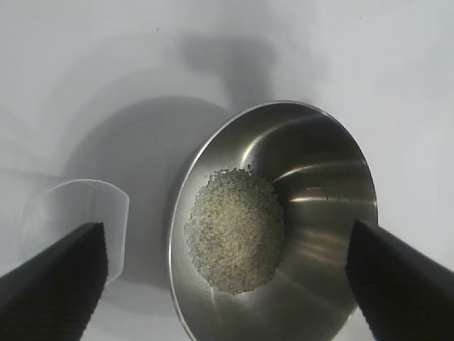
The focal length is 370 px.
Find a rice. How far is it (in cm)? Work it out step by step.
Pixel: (234, 230)
Edges: (223, 170), (248, 290)
Apparent size = √((248 - 223)² + (290 - 170)²) = 123 px
True size ≈ 11.6 cm
Distance = focal length · true size / apparent size = 370 · 11.6 / 123 = 34.9 cm
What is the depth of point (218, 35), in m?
0.379
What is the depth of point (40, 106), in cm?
29.2
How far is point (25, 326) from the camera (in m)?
0.074
